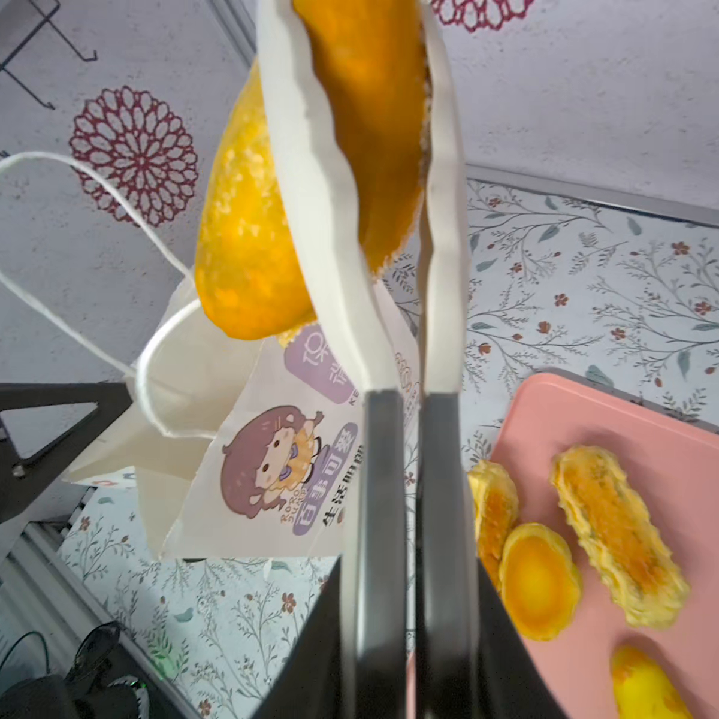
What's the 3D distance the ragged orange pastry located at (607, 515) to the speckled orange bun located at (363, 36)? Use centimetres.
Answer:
38.4 centimetres
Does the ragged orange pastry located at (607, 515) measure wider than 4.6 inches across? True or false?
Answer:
false
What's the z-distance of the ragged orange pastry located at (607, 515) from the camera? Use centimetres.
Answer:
35.6 centimetres
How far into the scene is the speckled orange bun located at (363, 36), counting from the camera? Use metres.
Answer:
0.085 metres
